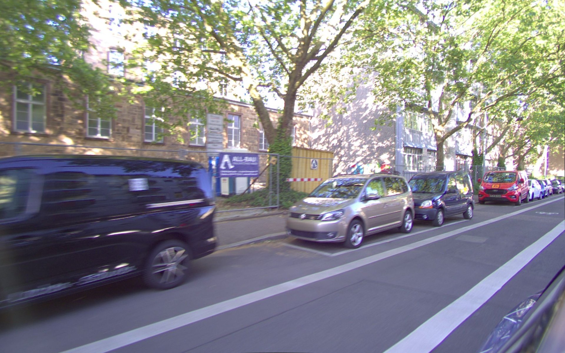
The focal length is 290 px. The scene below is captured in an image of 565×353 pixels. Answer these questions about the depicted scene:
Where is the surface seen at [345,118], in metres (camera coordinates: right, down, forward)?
(6.86, -5.43, 30.06)

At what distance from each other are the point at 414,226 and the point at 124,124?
19990 millimetres

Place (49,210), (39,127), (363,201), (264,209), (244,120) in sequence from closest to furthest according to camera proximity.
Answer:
(49,210) < (363,201) < (264,209) < (39,127) < (244,120)

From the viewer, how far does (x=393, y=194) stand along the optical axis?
7.74 m

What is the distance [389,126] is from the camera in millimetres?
26265

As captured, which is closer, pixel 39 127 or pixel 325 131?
pixel 39 127

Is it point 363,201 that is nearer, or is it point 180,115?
point 363,201

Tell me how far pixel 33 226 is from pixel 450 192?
34.9 ft

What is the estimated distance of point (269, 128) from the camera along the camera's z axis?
11622 millimetres

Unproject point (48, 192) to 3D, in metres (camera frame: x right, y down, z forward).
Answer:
(-2.47, 0.20, 3.13)

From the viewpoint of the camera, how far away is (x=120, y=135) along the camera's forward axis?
2081 cm

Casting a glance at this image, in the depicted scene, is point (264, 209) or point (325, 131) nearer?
point (264, 209)

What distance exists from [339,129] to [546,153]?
40252mm

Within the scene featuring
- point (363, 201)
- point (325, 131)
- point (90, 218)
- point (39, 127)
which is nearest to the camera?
point (90, 218)

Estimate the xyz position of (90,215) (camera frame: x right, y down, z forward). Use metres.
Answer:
(-2.18, 0.47, 3.38)

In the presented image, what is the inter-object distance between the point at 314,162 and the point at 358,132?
14670mm

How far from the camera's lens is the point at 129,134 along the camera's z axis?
2121 cm

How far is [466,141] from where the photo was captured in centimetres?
3589

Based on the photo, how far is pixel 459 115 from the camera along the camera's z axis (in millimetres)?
34139

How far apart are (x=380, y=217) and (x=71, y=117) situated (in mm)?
20396

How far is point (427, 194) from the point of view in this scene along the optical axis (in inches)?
375

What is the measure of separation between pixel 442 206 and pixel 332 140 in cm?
2231

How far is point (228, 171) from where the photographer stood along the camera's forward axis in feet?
30.4
